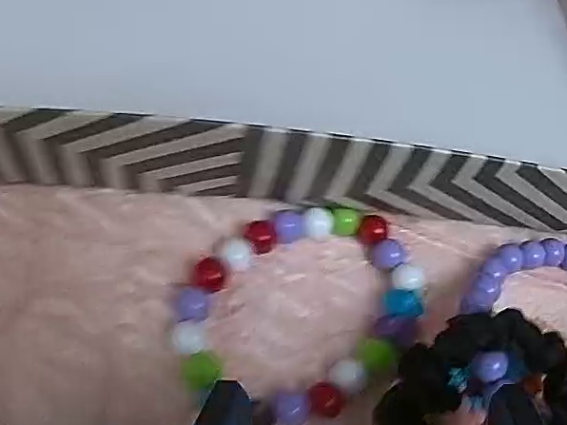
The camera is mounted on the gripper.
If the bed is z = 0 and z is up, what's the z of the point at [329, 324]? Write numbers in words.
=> Zero centimetres
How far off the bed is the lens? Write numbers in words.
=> Fourteen centimetres
